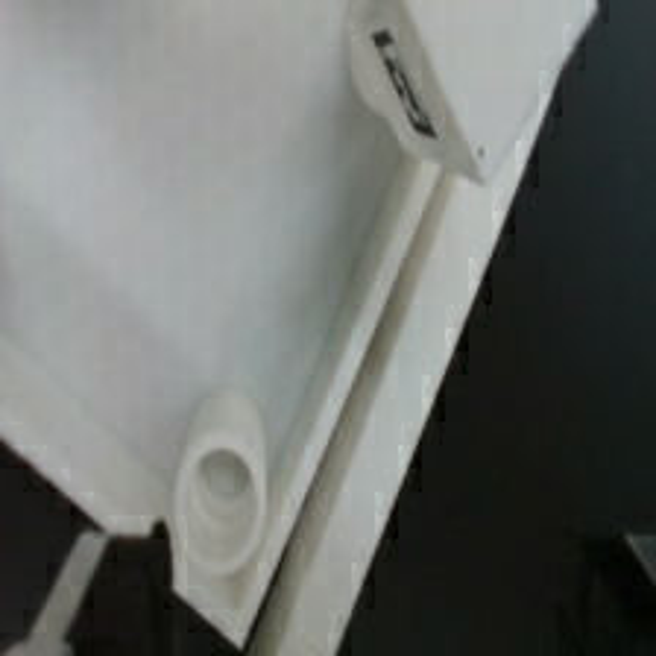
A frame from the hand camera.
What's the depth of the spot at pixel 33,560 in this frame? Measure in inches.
About 7.7in
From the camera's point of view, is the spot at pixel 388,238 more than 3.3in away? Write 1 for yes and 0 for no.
1
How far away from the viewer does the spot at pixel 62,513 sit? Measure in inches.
About 7.6in
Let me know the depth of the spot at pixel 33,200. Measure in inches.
About 6.7in
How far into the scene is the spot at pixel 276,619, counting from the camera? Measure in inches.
About 7.7in
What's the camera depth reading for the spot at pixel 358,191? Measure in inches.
About 7.4in
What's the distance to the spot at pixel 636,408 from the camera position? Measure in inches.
About 8.8in
